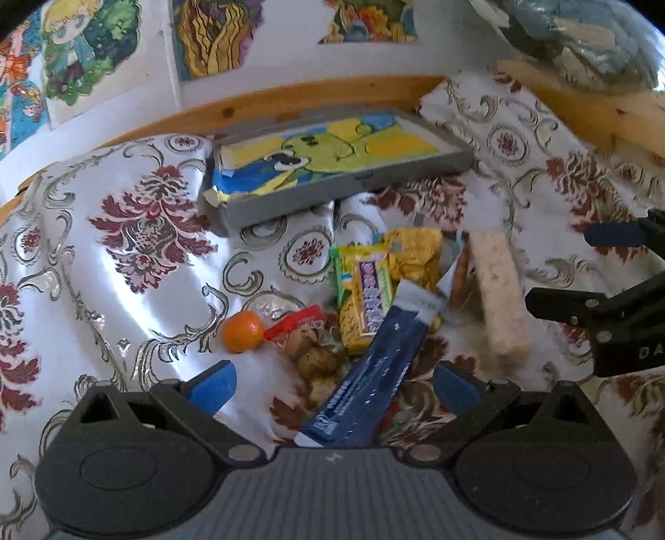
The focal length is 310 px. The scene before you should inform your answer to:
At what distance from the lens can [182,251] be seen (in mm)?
300

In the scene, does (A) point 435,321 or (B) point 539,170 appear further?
(B) point 539,170

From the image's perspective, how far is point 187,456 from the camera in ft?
0.177

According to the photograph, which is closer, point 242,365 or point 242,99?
point 242,365

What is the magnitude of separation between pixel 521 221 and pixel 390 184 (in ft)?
0.598

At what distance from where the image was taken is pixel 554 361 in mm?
208

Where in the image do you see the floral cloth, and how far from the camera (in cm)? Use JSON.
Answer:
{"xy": [125, 249], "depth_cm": 27.8}

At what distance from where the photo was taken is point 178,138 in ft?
1.339

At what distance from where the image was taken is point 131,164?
1.093 ft

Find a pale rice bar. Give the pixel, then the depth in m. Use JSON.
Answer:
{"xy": [501, 295], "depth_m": 0.223}

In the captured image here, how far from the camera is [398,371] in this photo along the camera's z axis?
8.51 inches

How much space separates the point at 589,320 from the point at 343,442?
0.159 m

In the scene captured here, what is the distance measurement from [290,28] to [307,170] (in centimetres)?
35.9

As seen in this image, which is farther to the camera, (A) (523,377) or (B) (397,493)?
(A) (523,377)

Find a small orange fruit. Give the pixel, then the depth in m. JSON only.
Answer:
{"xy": [242, 331], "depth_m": 0.249}

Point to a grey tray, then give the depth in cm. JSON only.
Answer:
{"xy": [333, 195], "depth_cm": 35.8}

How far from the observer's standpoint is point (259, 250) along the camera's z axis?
0.347 metres

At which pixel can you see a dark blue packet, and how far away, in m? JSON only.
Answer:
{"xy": [374, 369], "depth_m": 0.214}

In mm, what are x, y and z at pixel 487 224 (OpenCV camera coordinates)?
(186, -78, 340)

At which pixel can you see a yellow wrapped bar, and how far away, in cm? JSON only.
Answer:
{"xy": [366, 295], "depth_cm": 27.5}

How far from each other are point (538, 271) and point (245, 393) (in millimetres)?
317

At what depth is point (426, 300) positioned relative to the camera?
0.875ft

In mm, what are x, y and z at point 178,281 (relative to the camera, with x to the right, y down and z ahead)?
(-157, -8, 281)
